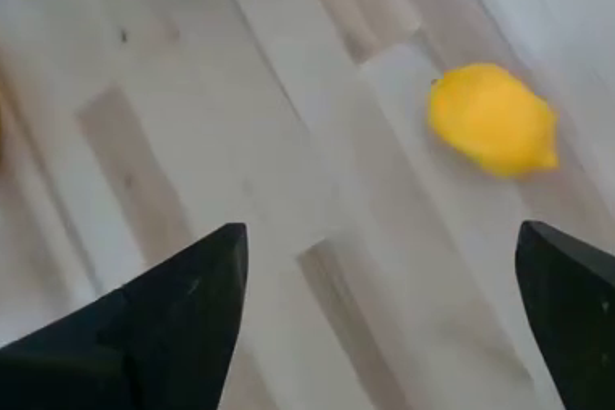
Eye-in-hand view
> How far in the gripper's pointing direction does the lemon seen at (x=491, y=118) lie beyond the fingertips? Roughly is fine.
14cm.
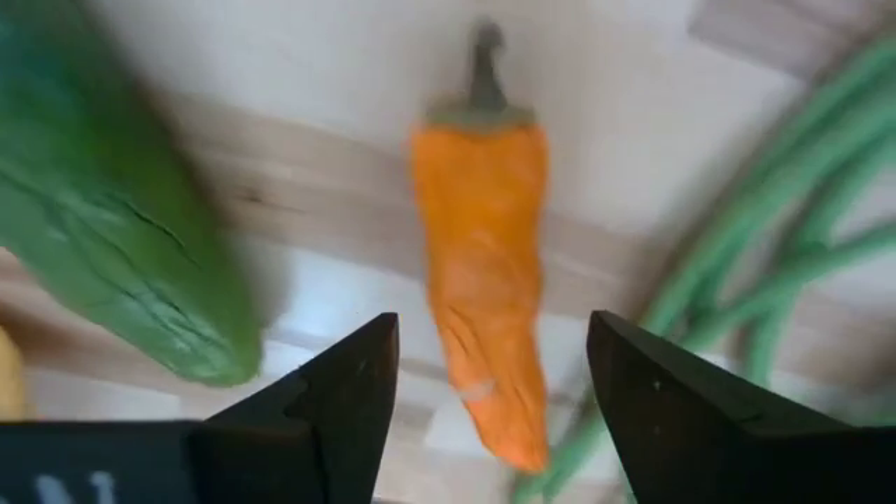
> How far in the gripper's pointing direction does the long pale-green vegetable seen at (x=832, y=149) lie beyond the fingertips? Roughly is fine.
2cm.
